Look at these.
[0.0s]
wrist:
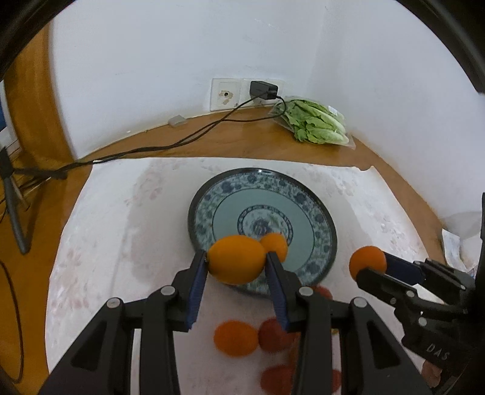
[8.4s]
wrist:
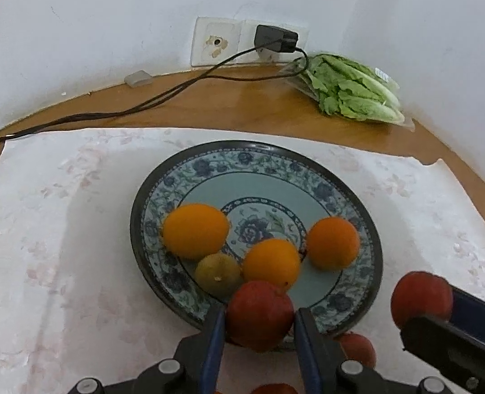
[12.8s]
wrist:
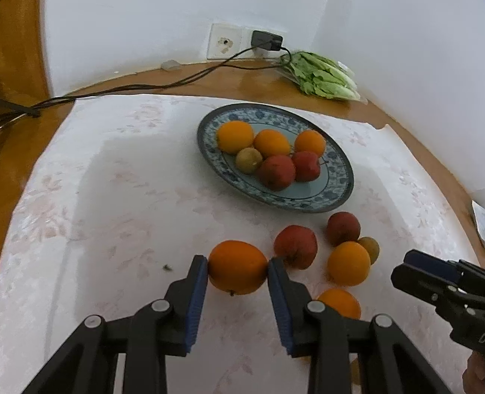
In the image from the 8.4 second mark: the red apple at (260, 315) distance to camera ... 10.5 cm
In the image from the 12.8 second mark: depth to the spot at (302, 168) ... 21.0 cm
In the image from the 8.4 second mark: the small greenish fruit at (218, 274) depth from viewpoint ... 13.8 cm
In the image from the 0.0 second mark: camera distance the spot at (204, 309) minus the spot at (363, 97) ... -27.1 cm
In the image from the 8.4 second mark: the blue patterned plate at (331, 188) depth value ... 22.9 cm
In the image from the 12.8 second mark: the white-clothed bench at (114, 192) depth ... 17.0 cm
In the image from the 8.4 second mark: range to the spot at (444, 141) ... 49.3 cm
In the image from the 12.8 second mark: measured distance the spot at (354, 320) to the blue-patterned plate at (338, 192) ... 16.4 cm
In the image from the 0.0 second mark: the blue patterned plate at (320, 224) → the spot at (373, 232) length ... 11.6 cm
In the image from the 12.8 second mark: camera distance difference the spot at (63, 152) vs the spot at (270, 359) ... 6.7 cm
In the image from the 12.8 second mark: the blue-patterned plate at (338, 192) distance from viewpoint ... 21.8 cm
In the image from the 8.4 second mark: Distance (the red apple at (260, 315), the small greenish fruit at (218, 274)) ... 4.0 cm
